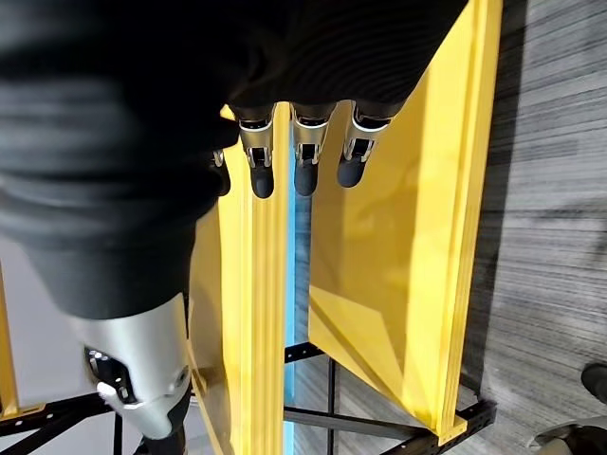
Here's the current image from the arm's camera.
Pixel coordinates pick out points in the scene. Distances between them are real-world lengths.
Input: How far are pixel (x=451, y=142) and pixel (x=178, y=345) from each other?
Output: 0.456 meters
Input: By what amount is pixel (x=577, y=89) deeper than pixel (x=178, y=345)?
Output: 0.352 meters
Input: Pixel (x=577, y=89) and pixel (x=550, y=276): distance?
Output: 0.281 meters
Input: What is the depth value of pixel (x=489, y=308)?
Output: 0.552 meters
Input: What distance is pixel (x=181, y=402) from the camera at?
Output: 0.087 meters
